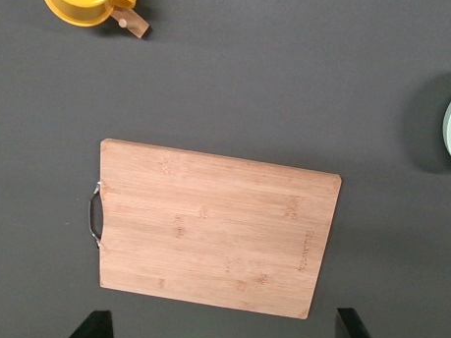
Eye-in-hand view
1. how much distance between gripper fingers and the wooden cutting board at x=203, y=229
0.390 m.
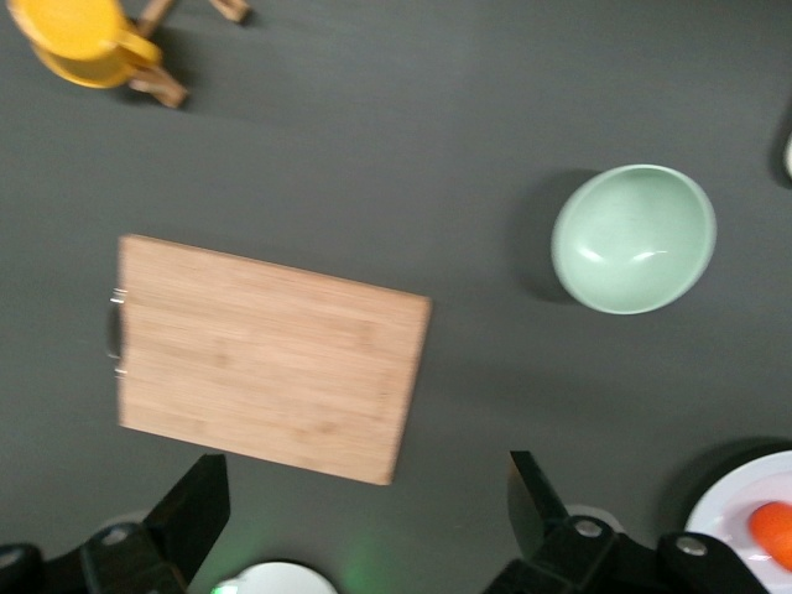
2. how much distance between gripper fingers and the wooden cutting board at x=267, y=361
0.392 m.
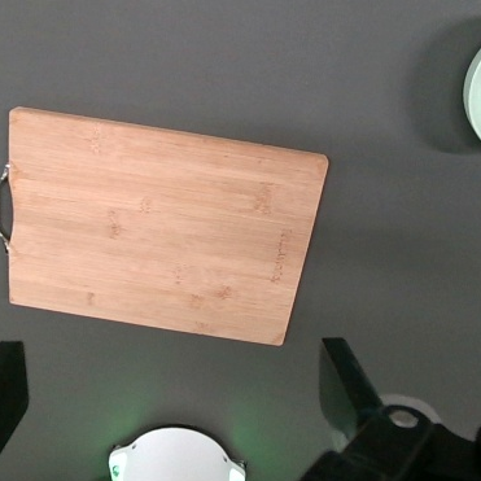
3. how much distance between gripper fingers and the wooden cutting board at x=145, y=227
0.389 m.
